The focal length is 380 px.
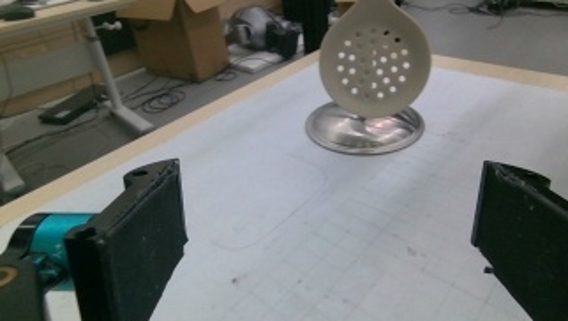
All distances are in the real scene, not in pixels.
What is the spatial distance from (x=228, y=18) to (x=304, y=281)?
290.5 centimetres

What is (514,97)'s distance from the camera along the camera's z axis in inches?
20.21

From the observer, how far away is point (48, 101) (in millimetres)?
2338

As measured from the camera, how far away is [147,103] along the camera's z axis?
87.25 inches

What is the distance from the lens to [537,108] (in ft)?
1.589

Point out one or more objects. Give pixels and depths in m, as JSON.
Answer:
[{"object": "spoon", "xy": [374, 53], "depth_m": 0.405}]

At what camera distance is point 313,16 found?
1503 millimetres

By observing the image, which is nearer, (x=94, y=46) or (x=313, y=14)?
(x=313, y=14)

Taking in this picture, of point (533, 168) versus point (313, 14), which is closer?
point (533, 168)

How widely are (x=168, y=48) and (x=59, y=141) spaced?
85.1 cm

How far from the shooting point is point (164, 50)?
240.6cm

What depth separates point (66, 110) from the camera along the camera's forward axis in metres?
2.151

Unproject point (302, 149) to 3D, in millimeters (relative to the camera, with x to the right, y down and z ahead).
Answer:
(22, -14, 459)

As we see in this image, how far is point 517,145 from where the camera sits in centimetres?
42.1

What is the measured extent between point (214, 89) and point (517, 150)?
202.7cm

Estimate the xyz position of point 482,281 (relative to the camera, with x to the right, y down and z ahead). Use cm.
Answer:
(14.9, 9.1, 28.2)

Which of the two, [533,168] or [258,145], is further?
[258,145]

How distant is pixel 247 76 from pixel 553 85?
1.960 meters
